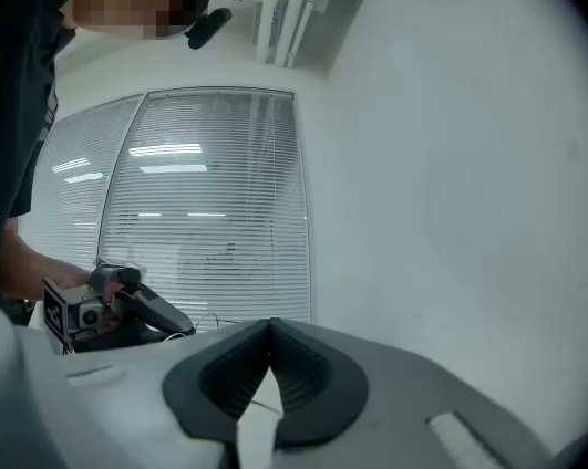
range delta the surface at (215, 179) minus the surface at (134, 293): 54.8 cm
farther object (the surface at (291, 142) | the surface at (319, 298)): the surface at (291, 142)
Euclidean distance the surface at (215, 179) to the surface at (291, 142): 45.4 cm
viewer distance to the surface at (241, 138): 76.6 cm
camera-to-surface at (186, 103) distance: 72.0 cm
